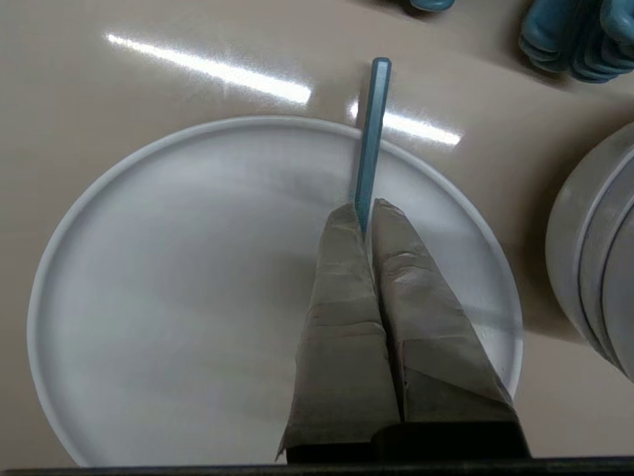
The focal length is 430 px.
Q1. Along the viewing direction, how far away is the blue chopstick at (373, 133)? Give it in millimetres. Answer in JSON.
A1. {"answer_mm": 177}

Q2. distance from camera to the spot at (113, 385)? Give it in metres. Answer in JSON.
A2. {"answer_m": 0.228}

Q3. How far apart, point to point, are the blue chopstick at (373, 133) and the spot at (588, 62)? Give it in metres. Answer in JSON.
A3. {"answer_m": 0.083}

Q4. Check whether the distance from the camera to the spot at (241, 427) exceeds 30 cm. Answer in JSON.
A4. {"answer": false}

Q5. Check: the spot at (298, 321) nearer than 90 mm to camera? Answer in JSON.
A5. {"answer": false}

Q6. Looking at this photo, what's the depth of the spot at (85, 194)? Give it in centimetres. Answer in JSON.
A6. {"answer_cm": 18.2}

